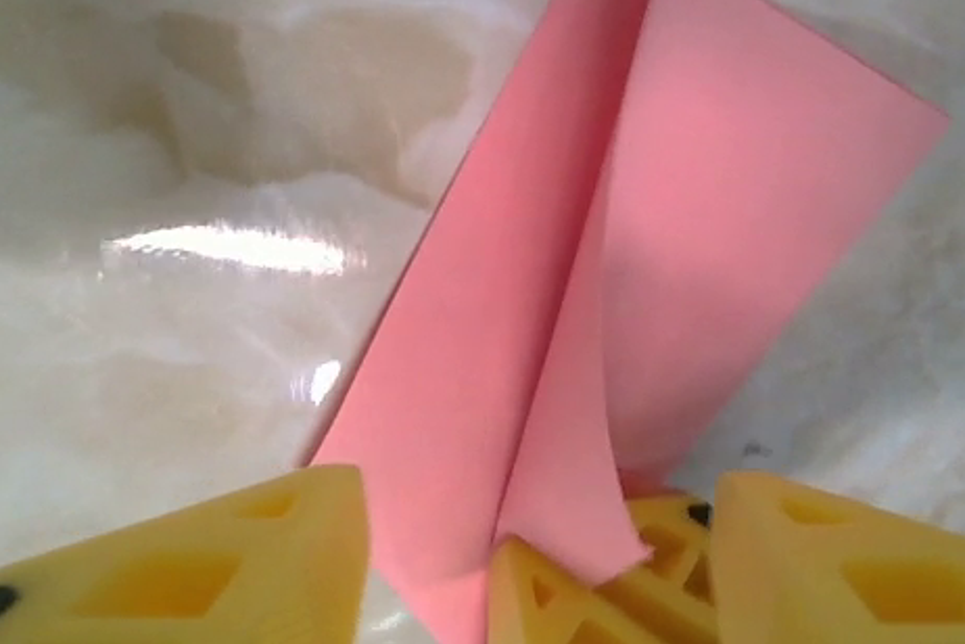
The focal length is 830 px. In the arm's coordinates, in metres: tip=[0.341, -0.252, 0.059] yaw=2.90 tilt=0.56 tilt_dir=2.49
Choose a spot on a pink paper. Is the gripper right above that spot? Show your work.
Pink paper: pixel (679, 157)
Spot straight below the gripper: (393, 276)
Error right in the picture ~ 0.051 m
Error up in the picture ~ 0.005 m
Picture right, in the arm's axes = (cos(yaw), sin(yaw)) = (cos(2.90), sin(2.90)) = (-0.971, 0.239)
Picture up, in the arm's axes = (-sin(yaw), cos(yaw)) = (-0.239, -0.971)
Move = error right * picture right + error up * picture up = 0.051 * (-0.971, 0.239) + 0.005 * (-0.239, -0.971) = (-0.051, 0.007) m
New position = tip + move = (0.341, -0.252) + (-0.051, 0.007) = (0.290, -0.245) m
Distance to move = sqrt((-0.051)**2 + 0.007**2) = 0.051 m
Lined up (within 0.02 m)? 0.051 >= 0.02, so no
